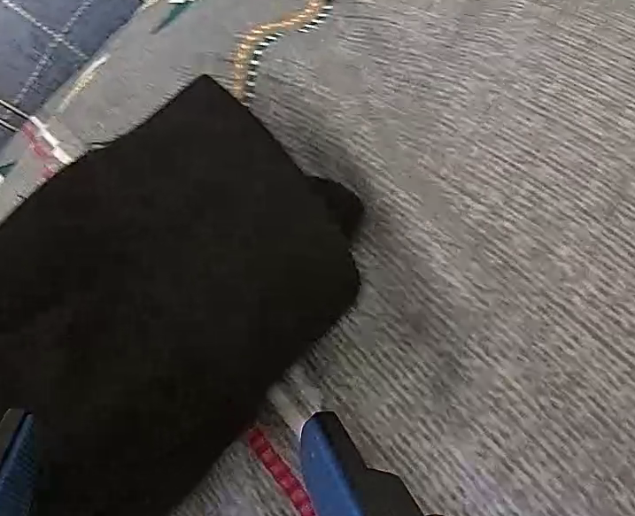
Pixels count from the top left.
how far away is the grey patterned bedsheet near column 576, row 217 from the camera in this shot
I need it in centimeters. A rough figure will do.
12 centimeters
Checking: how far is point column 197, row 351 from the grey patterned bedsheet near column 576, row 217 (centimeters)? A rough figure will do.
10 centimeters
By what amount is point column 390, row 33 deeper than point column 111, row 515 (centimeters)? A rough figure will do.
5 centimeters
